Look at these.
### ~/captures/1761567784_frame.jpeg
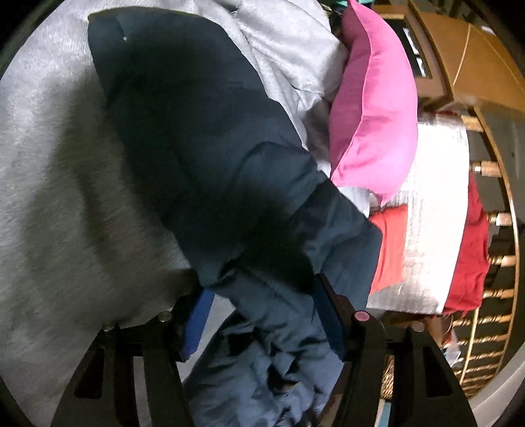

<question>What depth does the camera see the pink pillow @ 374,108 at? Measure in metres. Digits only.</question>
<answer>0.210</answer>
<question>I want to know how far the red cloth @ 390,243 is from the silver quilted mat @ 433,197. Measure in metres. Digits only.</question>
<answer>0.307</answer>
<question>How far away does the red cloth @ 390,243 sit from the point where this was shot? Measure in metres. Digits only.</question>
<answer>0.745</answer>
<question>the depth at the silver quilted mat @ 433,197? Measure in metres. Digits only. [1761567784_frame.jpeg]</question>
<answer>0.654</answer>
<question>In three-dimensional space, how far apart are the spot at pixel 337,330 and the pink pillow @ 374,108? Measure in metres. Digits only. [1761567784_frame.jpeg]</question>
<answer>0.275</answer>
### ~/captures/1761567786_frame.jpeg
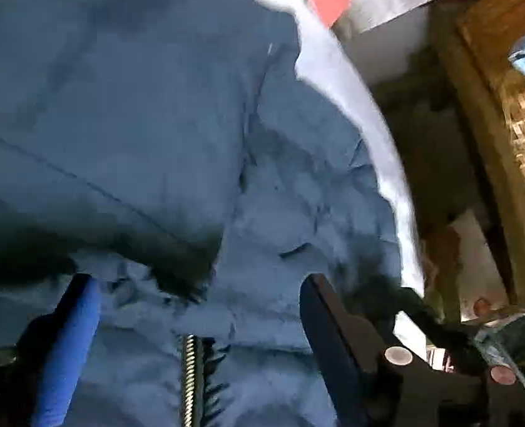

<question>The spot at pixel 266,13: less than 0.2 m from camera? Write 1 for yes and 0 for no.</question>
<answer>0</answer>
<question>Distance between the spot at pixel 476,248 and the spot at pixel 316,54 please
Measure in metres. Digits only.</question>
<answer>0.683</answer>
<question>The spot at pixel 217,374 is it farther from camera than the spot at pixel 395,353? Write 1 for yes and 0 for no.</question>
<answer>1</answer>
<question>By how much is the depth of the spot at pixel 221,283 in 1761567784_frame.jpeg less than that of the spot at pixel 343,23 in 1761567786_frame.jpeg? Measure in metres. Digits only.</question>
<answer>0.816</answer>
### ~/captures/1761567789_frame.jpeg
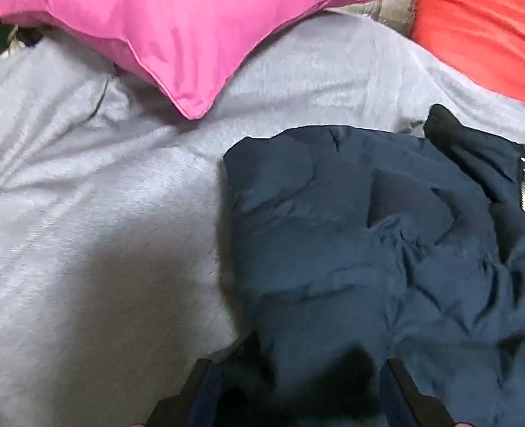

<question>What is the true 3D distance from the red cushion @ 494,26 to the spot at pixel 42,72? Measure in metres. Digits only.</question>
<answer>0.788</answer>
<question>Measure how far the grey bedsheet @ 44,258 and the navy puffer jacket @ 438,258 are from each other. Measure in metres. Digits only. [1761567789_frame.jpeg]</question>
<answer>0.246</answer>
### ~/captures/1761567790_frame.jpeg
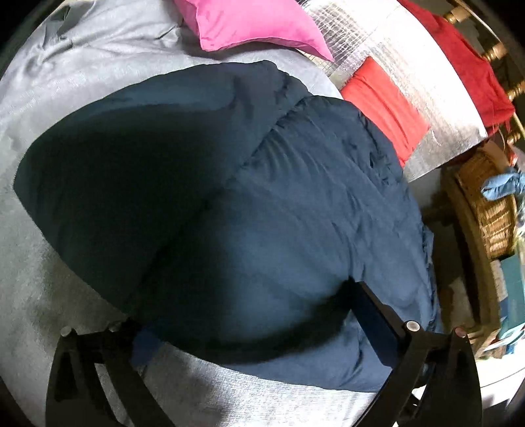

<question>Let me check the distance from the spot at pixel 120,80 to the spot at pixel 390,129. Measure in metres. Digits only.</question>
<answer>0.822</answer>
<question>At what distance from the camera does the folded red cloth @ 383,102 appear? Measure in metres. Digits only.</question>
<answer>0.568</answer>
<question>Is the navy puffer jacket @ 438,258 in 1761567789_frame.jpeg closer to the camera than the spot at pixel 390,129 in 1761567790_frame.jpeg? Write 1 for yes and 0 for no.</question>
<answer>1</answer>
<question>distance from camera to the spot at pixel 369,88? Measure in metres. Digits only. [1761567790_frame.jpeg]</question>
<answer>0.556</answer>
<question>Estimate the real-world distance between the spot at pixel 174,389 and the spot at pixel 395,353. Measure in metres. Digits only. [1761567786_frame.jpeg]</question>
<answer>0.125</answer>
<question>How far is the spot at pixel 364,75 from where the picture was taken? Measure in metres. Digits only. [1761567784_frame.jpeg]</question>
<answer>0.203</answer>
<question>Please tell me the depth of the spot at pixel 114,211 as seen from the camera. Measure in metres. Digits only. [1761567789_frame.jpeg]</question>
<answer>0.231</answer>
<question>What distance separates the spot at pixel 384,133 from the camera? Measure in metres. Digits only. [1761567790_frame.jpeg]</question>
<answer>0.597</answer>
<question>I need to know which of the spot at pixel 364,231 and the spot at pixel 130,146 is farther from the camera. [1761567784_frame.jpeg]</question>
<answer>spot at pixel 364,231</answer>
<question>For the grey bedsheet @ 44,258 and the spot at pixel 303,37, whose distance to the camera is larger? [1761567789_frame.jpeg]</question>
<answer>spot at pixel 303,37</answer>
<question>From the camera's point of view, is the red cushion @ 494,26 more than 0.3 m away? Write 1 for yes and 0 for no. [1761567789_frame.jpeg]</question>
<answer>1</answer>
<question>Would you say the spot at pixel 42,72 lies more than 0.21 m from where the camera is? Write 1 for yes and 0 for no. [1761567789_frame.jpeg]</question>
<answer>1</answer>
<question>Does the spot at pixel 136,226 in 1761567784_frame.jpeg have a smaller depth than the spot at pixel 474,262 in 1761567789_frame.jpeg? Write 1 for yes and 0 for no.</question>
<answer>1</answer>
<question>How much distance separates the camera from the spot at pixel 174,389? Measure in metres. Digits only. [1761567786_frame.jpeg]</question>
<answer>0.171</answer>
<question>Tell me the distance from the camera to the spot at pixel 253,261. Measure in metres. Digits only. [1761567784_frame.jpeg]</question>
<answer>0.103</answer>
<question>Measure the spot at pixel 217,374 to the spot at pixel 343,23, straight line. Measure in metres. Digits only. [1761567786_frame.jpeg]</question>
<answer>0.960</answer>
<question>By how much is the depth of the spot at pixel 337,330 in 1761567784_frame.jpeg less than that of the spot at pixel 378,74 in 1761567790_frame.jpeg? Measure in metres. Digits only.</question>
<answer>0.464</answer>
